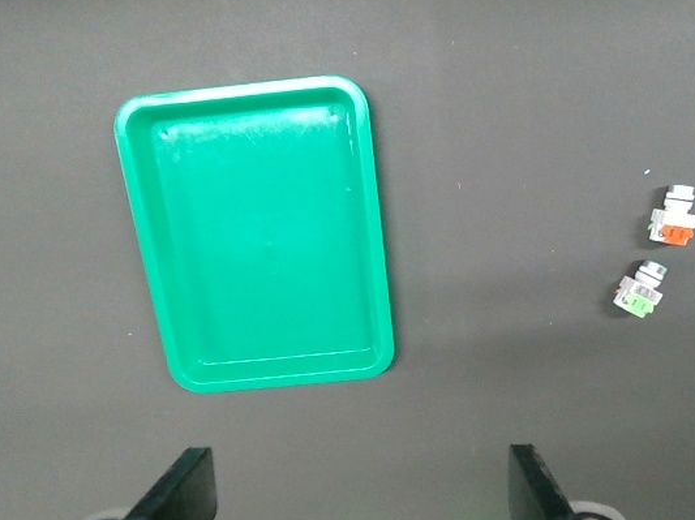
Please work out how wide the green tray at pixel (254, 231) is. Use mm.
267
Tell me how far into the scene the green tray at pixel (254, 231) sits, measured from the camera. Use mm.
571
